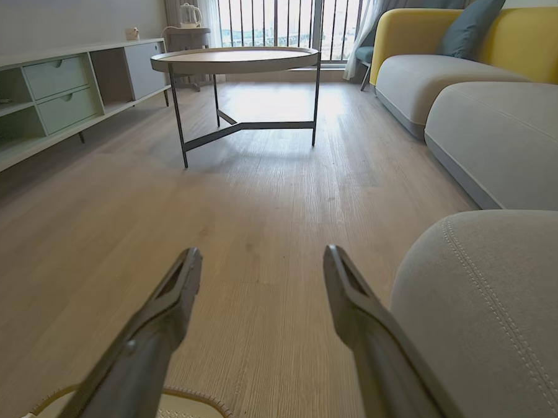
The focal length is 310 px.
### Is the surface at (121, 88) more than 400 centimetres from where the picture was taken? Return a boolean.
false

### Is the seat seen at (514, 306) more than 61 centimetres from where the picture was taken? Return a boolean.
false

### Is the surface at (359, 131) more than 300 centimetres from where the picture was taken? Return a boolean.
false

### Is the surface at (403, 45) more than 100 centimetres from where the picture was taken? Return a boolean.
true

